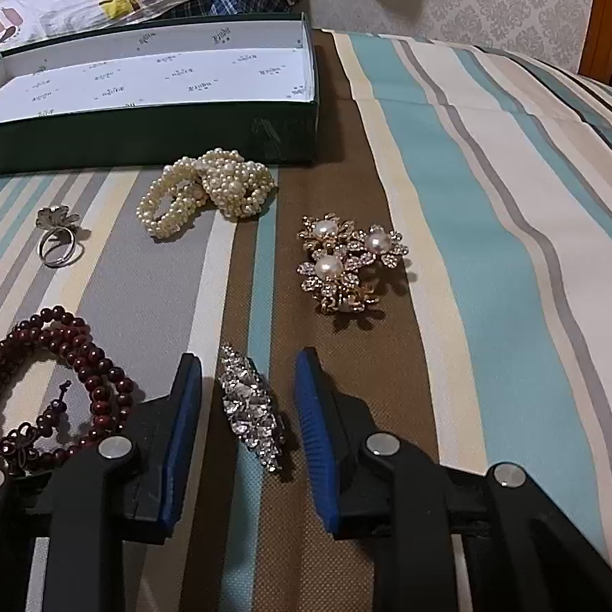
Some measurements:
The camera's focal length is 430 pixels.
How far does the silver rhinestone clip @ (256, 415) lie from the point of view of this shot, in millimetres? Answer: 112 millimetres
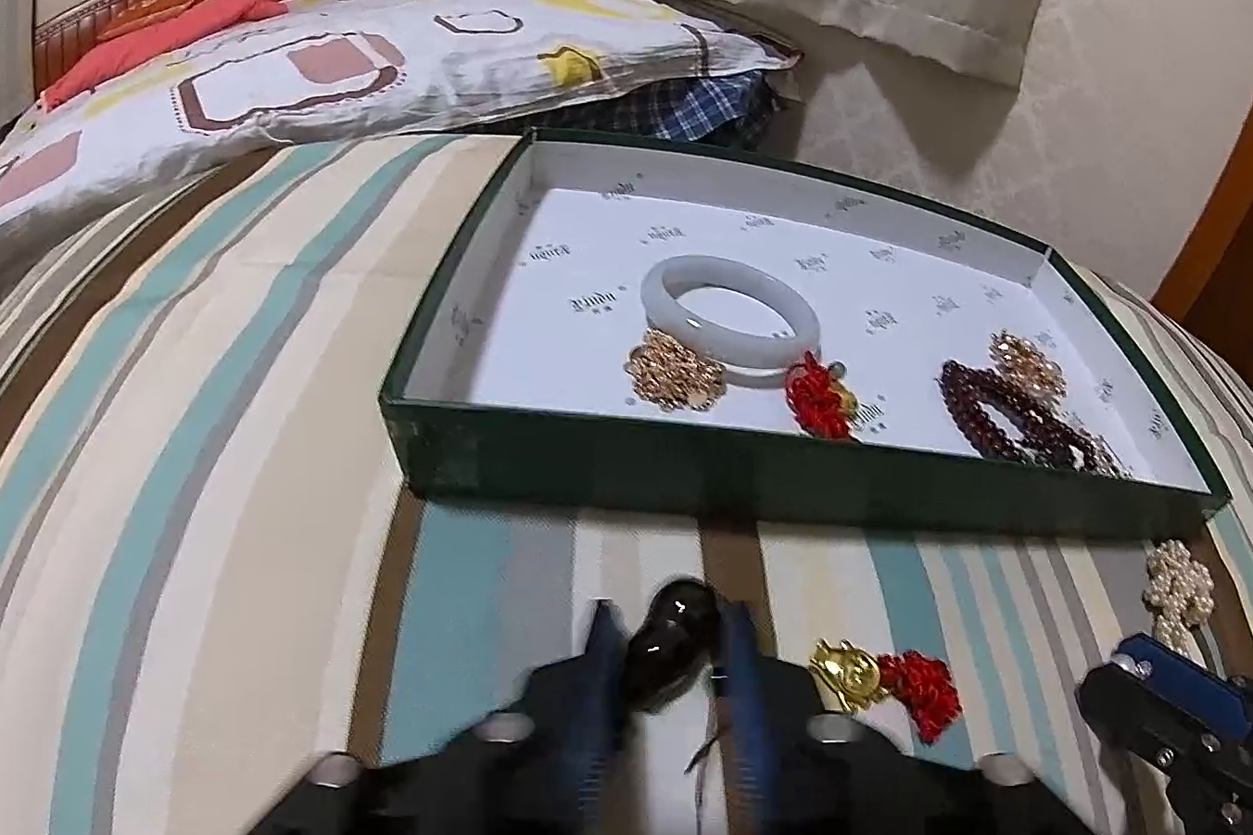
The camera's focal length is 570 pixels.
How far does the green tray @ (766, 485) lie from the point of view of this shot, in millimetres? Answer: 144 millimetres
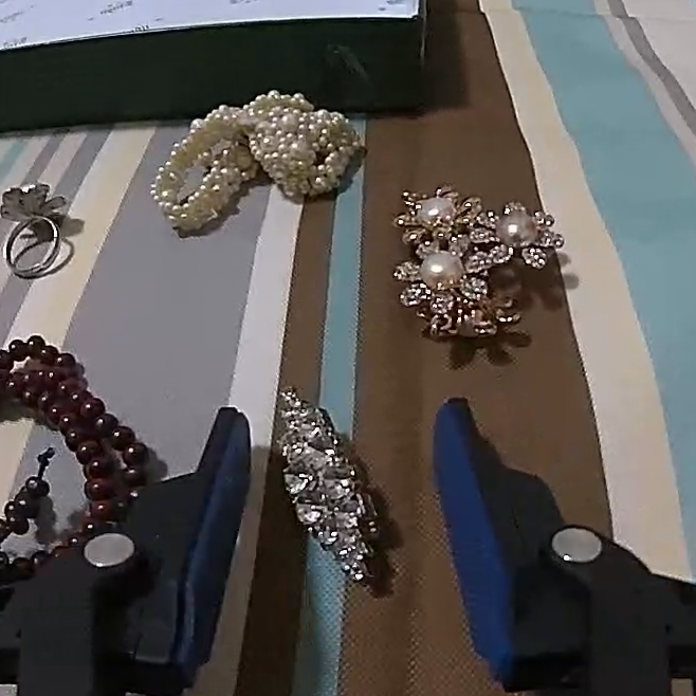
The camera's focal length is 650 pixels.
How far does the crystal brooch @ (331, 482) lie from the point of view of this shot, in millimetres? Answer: 115 millimetres
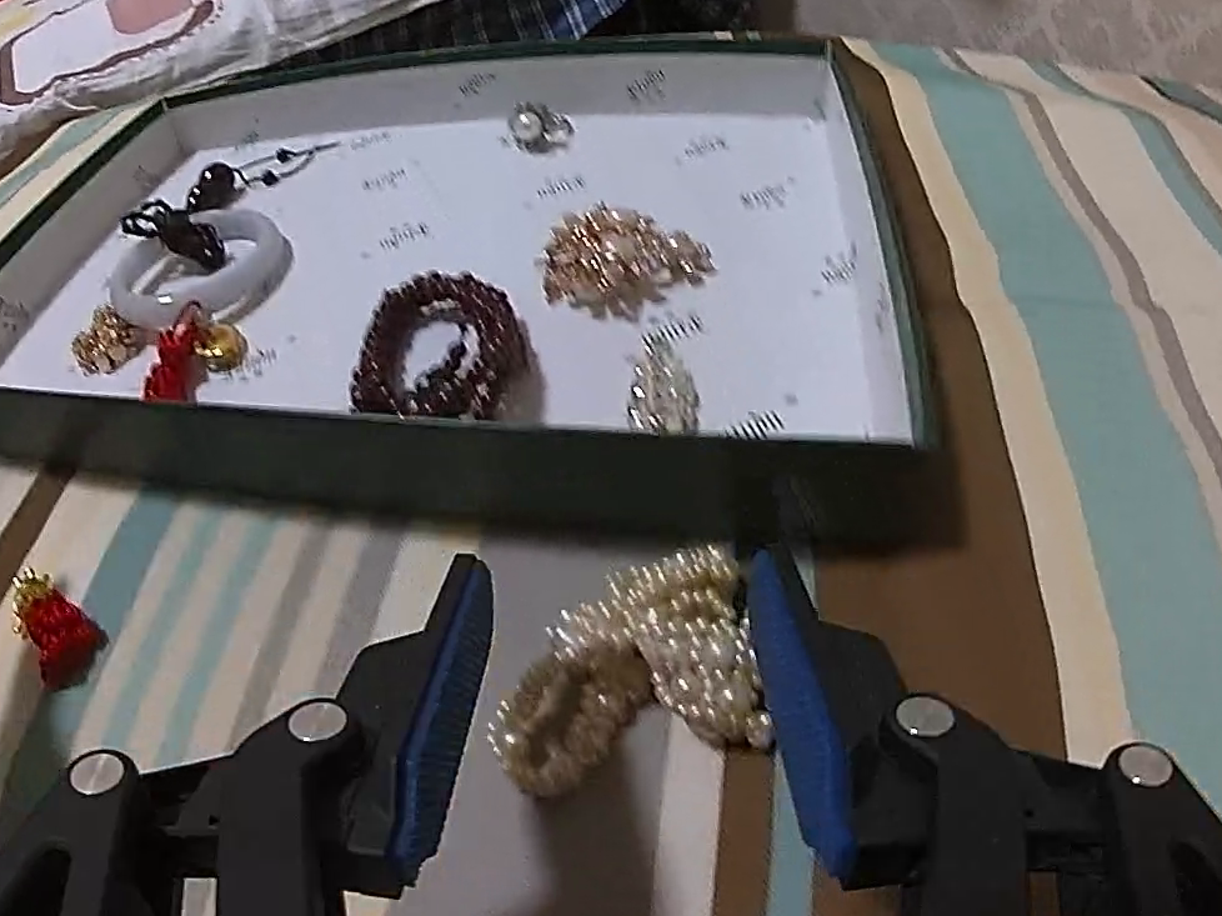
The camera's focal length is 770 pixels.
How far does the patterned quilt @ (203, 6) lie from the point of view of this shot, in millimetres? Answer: 610 millimetres
